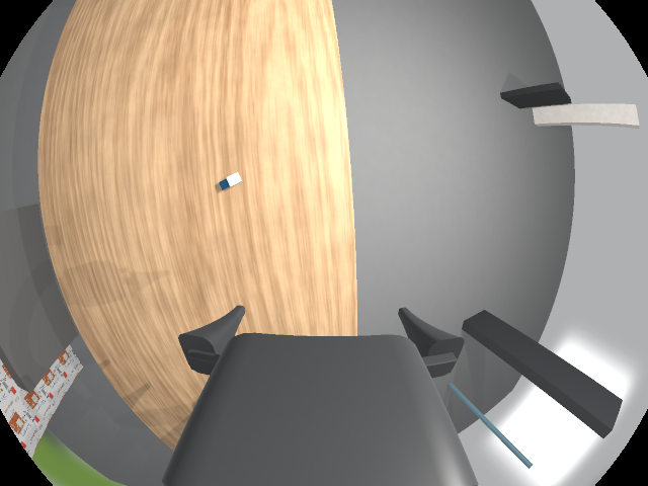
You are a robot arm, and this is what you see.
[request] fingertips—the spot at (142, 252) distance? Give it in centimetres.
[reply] 30.8 cm
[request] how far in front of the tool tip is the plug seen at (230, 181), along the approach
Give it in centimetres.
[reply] 17.4 cm
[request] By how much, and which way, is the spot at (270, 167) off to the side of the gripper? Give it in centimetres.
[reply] left 7.1 cm
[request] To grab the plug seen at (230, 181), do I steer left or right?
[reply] left
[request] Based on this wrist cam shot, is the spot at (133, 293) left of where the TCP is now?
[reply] yes
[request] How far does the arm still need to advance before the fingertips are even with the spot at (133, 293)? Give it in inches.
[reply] 5.0 in
